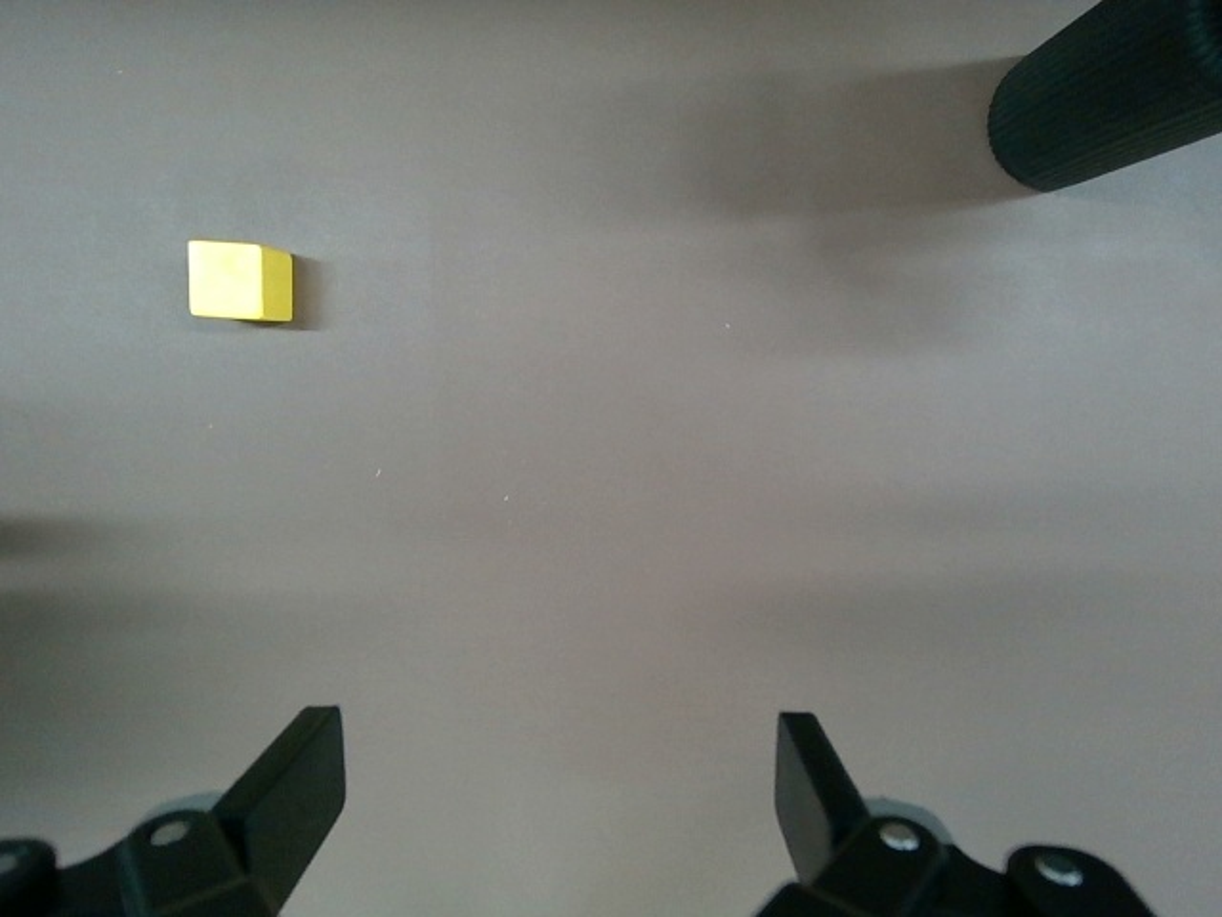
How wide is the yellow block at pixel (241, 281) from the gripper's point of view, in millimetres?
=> Looks like 68 mm.
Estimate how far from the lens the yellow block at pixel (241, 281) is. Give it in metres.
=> I'd estimate 0.485 m.
